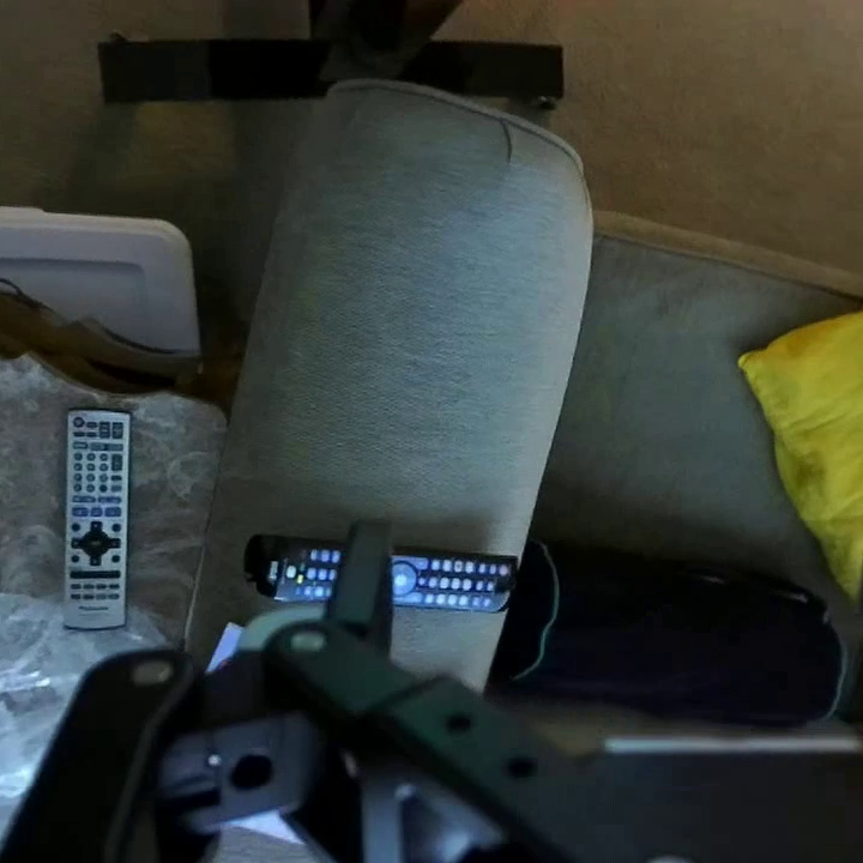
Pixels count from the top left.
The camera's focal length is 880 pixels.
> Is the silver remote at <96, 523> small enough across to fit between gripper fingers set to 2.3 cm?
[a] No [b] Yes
a
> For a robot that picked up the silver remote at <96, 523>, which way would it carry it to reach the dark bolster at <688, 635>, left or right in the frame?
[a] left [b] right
b
